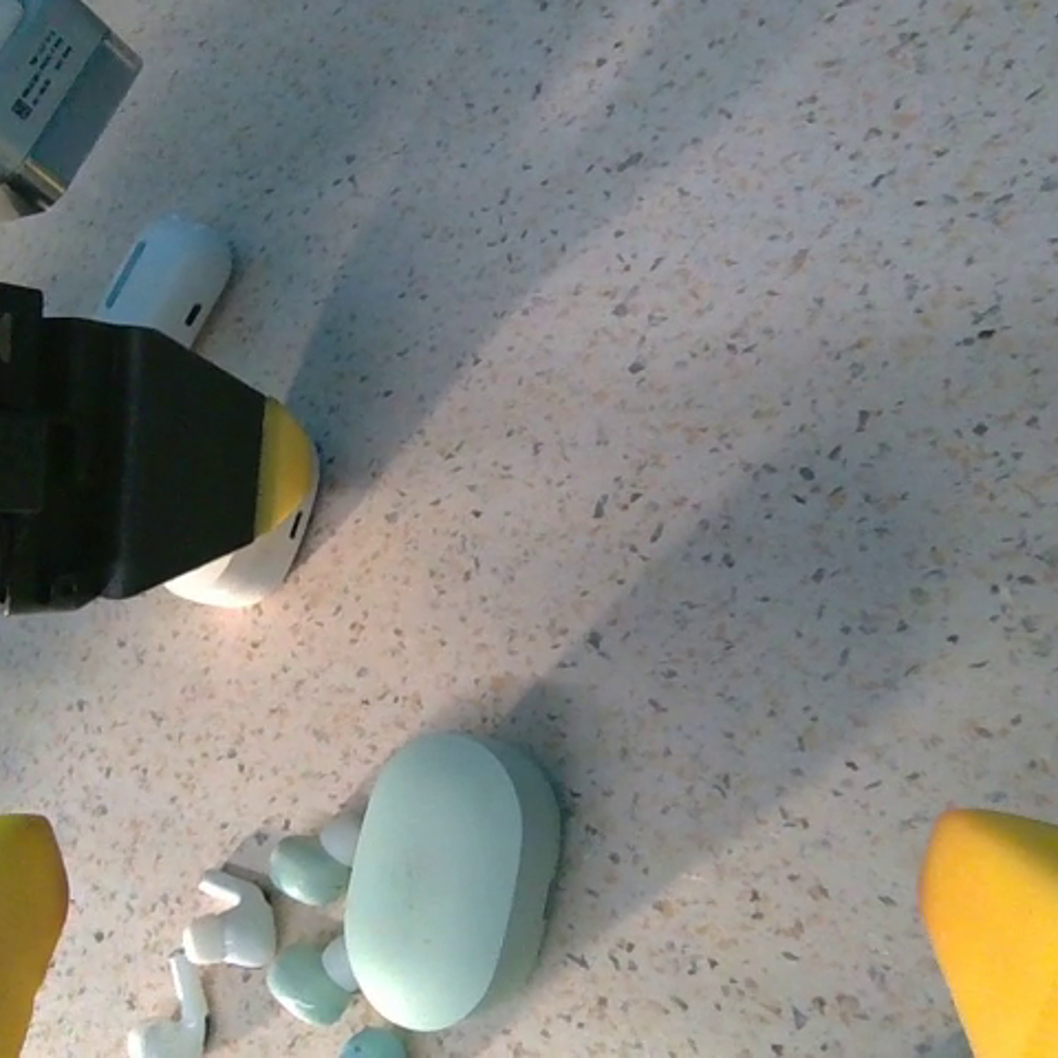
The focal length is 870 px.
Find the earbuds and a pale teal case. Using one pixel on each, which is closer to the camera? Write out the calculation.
Earbuds: pixel (232, 922), depth: about 21.7 cm
Pale teal case: pixel (441, 878), depth: about 17.4 cm
Compare the depths: 17.4 < 21.7
Answer: pale teal case
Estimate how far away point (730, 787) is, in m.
0.17
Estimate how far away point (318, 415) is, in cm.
26.7
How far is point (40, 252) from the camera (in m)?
0.40
